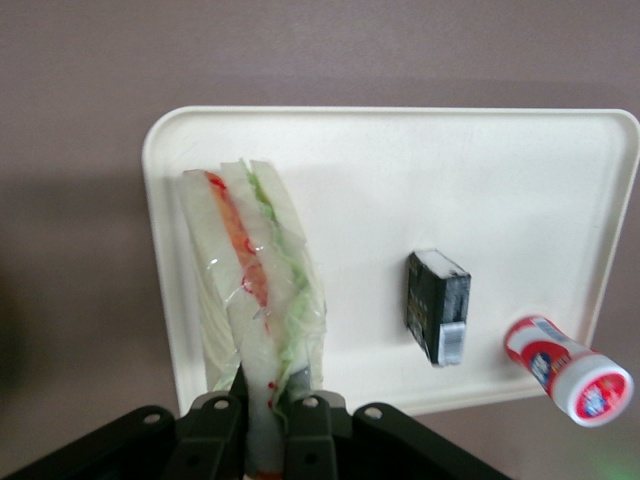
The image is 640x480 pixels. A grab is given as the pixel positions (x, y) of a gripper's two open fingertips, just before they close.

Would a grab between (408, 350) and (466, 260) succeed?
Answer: Yes

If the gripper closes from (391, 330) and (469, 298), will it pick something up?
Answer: Yes

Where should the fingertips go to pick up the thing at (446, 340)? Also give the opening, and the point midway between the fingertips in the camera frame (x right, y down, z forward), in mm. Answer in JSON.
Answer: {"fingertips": [[389, 317], [472, 288]], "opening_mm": 71, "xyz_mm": [86, 46, 305]}

